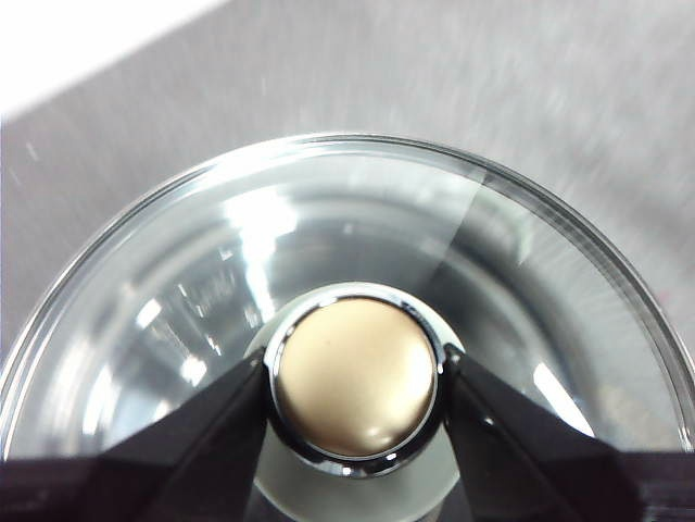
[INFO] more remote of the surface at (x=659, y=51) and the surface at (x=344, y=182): the surface at (x=659, y=51)
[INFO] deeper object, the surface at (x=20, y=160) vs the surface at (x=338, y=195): the surface at (x=20, y=160)
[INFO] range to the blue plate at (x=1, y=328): not in this picture
